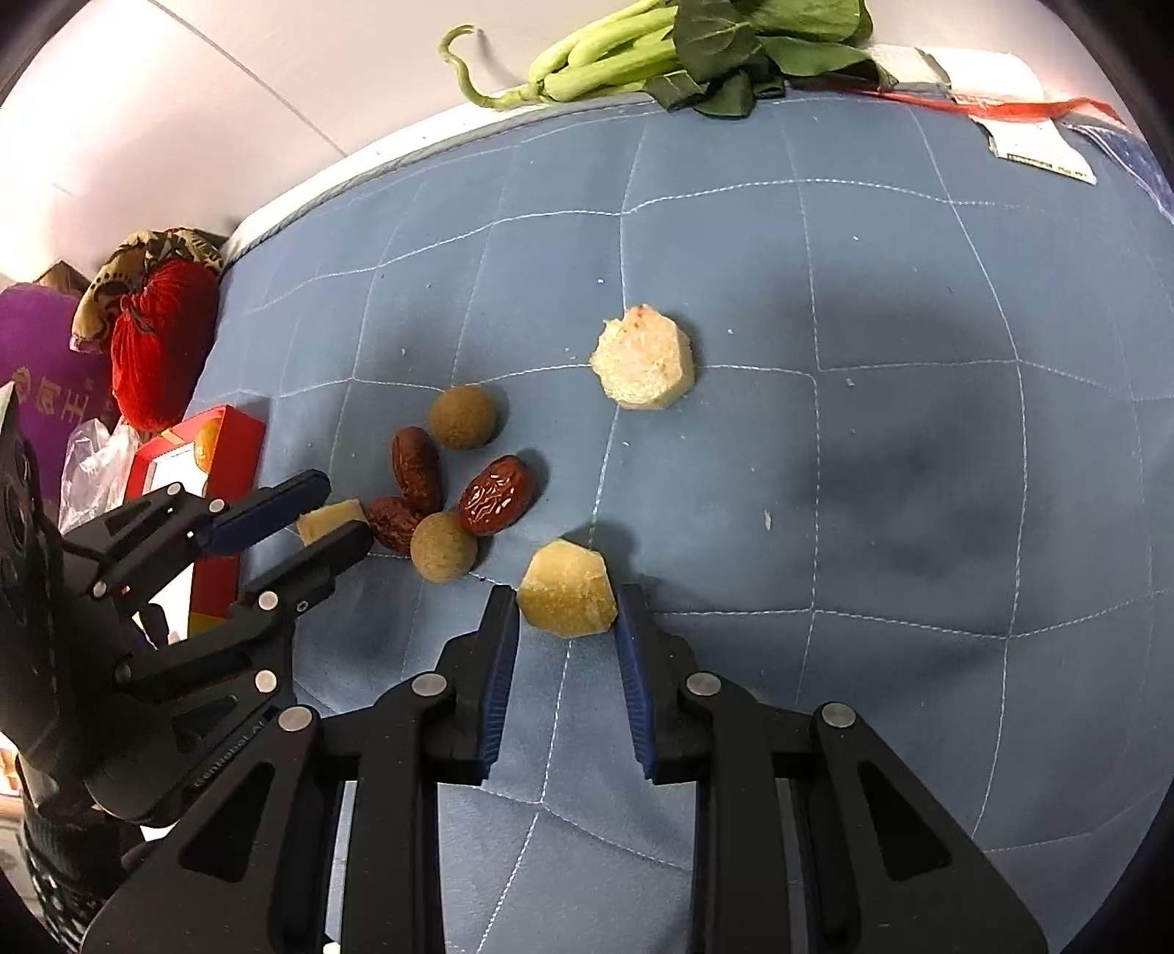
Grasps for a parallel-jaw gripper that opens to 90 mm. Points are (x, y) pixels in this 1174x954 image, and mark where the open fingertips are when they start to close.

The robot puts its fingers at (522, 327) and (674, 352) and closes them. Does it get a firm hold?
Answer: No

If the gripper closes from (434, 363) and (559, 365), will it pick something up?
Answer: No

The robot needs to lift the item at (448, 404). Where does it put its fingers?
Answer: [[440, 478], [501, 365]]

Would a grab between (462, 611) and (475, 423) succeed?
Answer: No

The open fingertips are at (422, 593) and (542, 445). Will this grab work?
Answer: Yes

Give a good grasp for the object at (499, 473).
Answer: [[425, 606], [522, 423]]

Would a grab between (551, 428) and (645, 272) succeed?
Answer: No

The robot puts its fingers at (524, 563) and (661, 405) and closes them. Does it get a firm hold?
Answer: No

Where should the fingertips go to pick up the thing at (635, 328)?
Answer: [[577, 411], [721, 325]]

